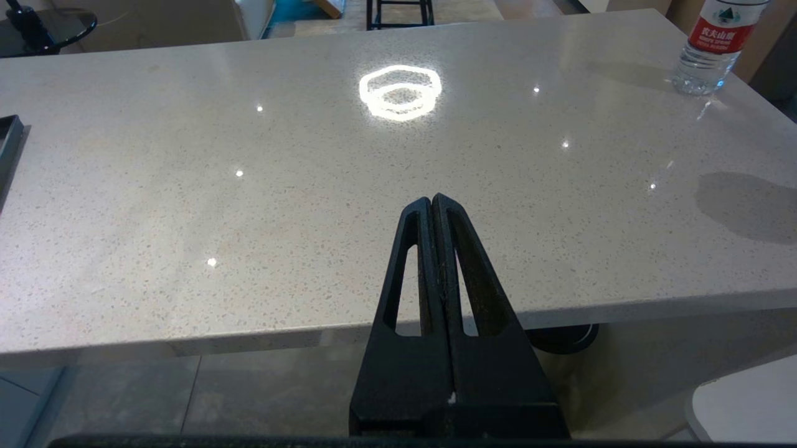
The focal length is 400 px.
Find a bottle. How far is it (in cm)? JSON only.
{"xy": [695, 81], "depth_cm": 52.9}
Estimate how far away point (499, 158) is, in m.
0.47
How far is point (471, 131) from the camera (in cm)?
51.1
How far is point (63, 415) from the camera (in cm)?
111.4
